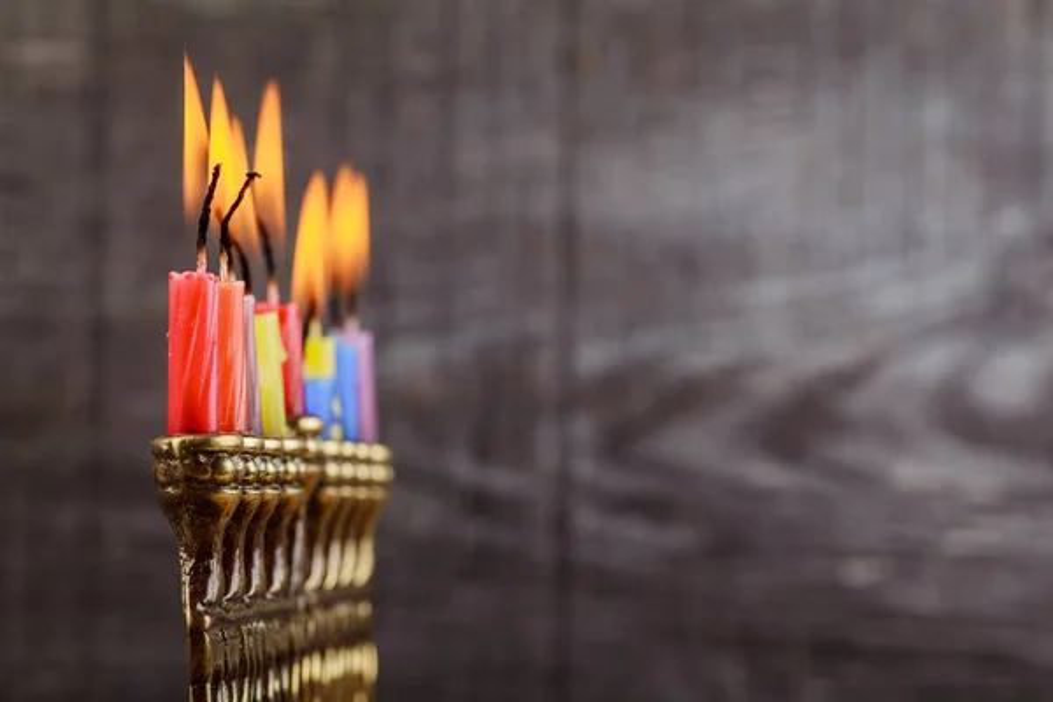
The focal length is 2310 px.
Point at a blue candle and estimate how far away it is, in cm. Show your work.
Location: (320, 376)
Opposite edges: (316, 320), (325, 436)
Size in the image = sqrt((325 - 316)**2 + (436 - 320)**2) = 116 px
Actual size ~ 2.5 cm
Distance = focal length * actual size / size in the image = 2310 * 2.5 / 116 = 49.8 cm
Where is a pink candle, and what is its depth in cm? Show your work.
Location: (251, 369)
Opposite edges: (250, 295), (257, 434)
Size in the image = sqrt((257 - 250)**2 + (434 - 295)**2) = 139 px
Actual size ~ 2.5 cm
Distance = focal length * actual size / size in the image = 2310 * 2.5 / 139 = 41.5 cm
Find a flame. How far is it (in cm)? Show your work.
Location: (193, 144)
Opposite edges: (188, 57), (195, 218)
Size in the image = sqrt((195 - 188)**2 + (218 - 57)**2) = 161 px
Actual size ~ 3.0 cm
Distance = focal length * actual size / size in the image = 2310 * 3.0 / 161 = 43.0 cm
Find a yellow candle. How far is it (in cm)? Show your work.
Location: (271, 374)
Opposite edges: (267, 313), (274, 436)
Size in the image = sqrt((274 - 267)**2 + (436 - 313)**2) = 123 px
Actual size ~ 2.3 cm
Distance = focal length * actual size / size in the image = 2310 * 2.3 / 123 = 43.2 cm
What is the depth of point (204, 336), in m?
0.390
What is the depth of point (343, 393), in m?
0.504
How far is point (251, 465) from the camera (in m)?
0.396
